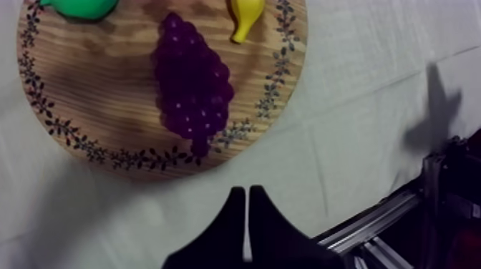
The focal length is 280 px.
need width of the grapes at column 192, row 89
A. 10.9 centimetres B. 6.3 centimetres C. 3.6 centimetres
B.
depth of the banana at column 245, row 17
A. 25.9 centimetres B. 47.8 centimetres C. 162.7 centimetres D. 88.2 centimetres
A.
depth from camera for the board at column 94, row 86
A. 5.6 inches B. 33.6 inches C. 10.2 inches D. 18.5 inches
C.
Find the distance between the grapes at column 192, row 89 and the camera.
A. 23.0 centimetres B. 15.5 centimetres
A.
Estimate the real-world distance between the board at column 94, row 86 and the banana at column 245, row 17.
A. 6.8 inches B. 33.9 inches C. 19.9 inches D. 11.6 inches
A.
